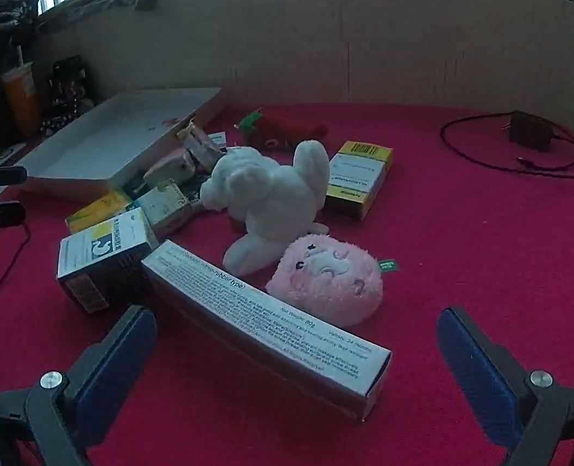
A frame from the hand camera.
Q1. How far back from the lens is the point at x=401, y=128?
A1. roughly 448mm

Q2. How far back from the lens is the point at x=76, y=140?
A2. roughly 509mm

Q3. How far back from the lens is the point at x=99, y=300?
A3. roughly 229mm

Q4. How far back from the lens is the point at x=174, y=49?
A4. roughly 528mm

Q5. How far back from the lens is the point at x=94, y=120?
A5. roughly 540mm

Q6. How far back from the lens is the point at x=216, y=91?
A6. roughly 534mm

